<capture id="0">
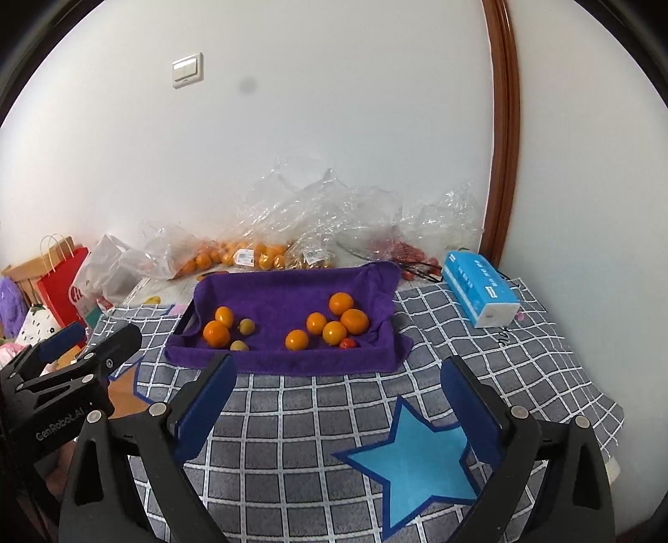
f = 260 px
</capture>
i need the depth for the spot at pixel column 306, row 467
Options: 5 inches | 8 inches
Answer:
8 inches
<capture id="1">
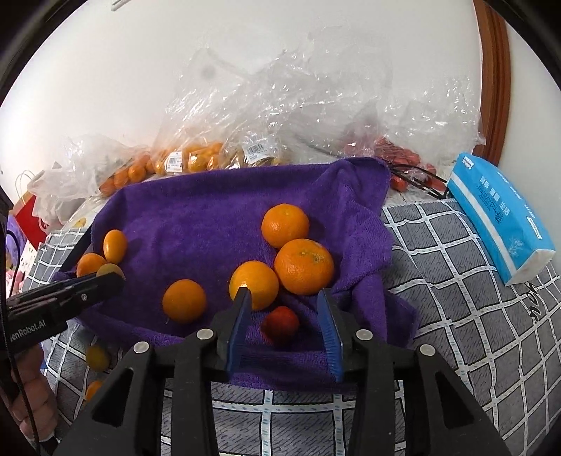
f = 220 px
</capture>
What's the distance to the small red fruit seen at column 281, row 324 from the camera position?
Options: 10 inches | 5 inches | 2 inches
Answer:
5 inches
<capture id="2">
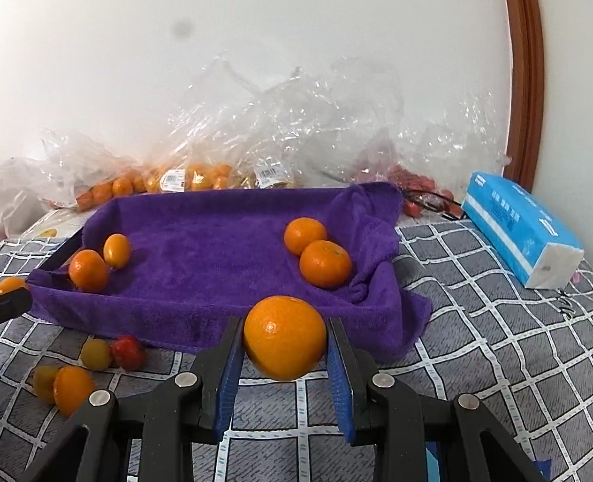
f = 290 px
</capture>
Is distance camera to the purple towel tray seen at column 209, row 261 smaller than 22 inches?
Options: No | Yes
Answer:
Yes
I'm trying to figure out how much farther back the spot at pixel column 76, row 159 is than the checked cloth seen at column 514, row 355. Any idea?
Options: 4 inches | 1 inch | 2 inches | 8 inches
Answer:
8 inches
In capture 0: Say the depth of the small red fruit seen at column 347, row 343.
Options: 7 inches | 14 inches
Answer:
14 inches
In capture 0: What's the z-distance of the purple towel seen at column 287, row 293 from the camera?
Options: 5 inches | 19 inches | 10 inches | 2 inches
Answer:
19 inches
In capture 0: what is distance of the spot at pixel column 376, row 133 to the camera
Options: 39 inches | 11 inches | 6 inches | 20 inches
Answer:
20 inches
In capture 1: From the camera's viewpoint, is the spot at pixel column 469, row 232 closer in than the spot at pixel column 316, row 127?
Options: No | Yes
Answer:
Yes
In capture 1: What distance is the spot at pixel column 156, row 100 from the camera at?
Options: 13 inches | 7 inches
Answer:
13 inches
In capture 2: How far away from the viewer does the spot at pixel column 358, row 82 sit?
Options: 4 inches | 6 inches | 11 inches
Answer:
11 inches
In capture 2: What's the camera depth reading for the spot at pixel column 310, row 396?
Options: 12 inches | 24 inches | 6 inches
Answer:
6 inches
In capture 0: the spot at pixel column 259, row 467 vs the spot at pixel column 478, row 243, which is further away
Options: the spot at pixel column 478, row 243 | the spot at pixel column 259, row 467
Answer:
the spot at pixel column 478, row 243
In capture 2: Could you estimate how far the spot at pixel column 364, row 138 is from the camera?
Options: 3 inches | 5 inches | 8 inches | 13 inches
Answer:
13 inches
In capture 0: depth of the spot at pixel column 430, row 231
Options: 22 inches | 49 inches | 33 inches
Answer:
22 inches
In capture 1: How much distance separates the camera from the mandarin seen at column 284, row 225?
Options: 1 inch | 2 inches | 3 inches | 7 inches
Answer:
7 inches
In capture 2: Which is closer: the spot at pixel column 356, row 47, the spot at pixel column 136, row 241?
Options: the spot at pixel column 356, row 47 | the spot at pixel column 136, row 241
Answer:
the spot at pixel column 136, row 241
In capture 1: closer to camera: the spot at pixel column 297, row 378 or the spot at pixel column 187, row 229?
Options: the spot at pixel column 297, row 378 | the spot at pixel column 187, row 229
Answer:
the spot at pixel column 297, row 378
